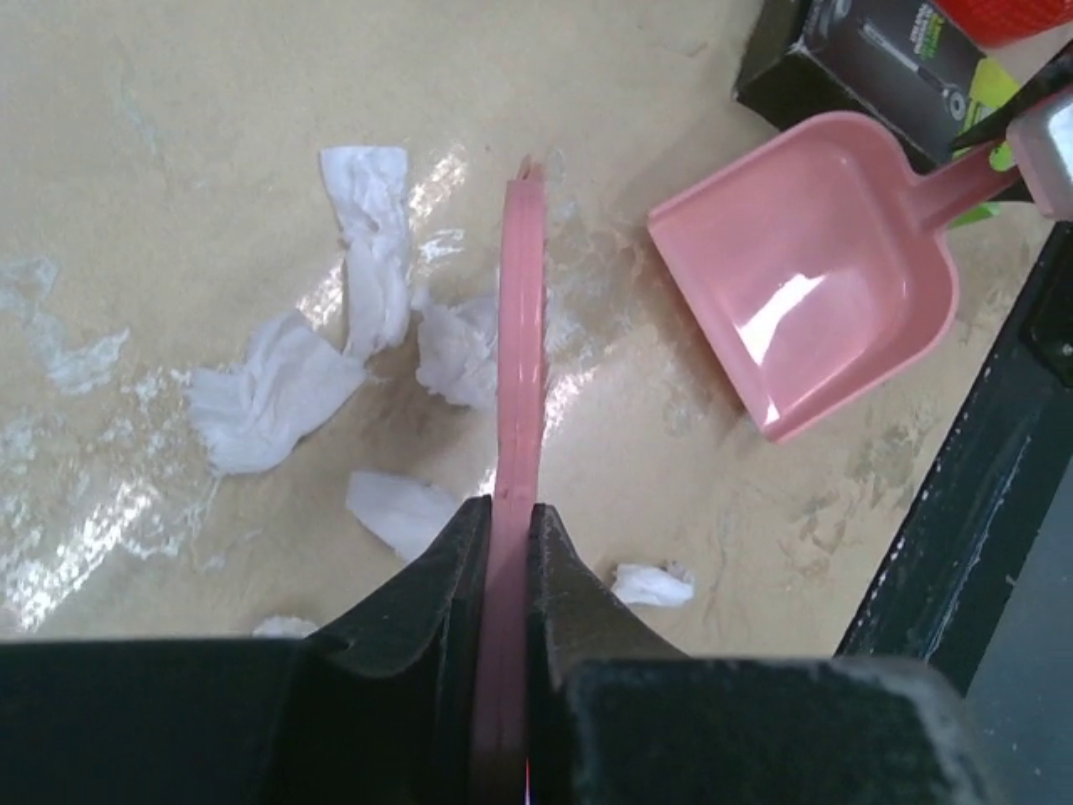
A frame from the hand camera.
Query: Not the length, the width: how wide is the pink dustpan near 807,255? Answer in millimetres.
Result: 165 millimetres
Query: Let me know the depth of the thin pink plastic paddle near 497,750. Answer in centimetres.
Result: 9.6 centimetres
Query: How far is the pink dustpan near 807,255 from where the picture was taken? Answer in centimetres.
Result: 35.6 centimetres
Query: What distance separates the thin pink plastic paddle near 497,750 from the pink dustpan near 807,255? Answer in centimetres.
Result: 32.8 centimetres
